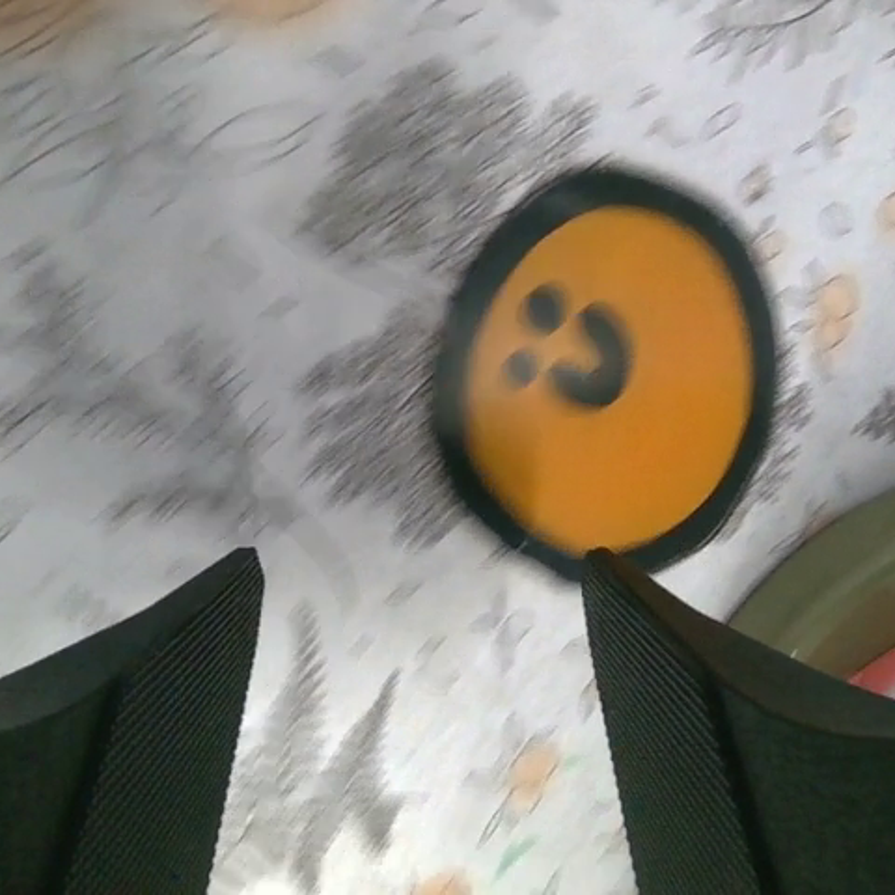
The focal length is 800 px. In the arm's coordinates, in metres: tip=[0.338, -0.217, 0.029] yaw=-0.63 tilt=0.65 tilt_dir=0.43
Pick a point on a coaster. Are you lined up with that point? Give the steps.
Coaster: at (605, 381)
Spot straight below the gripper: (397, 523)
Offset right in the image ≈ 0.046 m
Offset up in the image ≈ 0.027 m
Image right, in the arm's axes = (cos(yaw), sin(yaw)) = (cos(-0.63), sin(-0.63)) = (0.808, -0.589)
Image up, in the arm's axes = (-sin(yaw), cos(yaw)) = (0.589, 0.808)
Move = offset right × image right + offset up × image up = 0.046 × (0.808, -0.589) + 0.027 × (0.589, 0.808) = (0.053, -0.005) m
New position = tip + move = (0.338, -0.217) + (0.053, -0.005) = (0.391, -0.222) m
Length of the move = √(0.053² + (-0.005)²) = 0.053 m
Lined up (within 0.02 m)? 0.053 ≥ 0.02, so no
